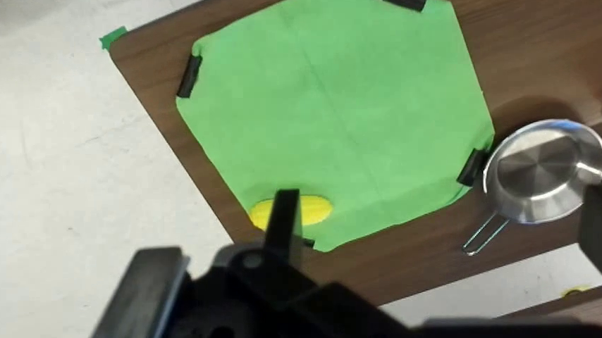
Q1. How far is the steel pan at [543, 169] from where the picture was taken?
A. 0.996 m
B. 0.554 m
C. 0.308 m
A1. B. 0.554 m

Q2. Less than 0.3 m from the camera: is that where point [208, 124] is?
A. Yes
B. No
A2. B. No

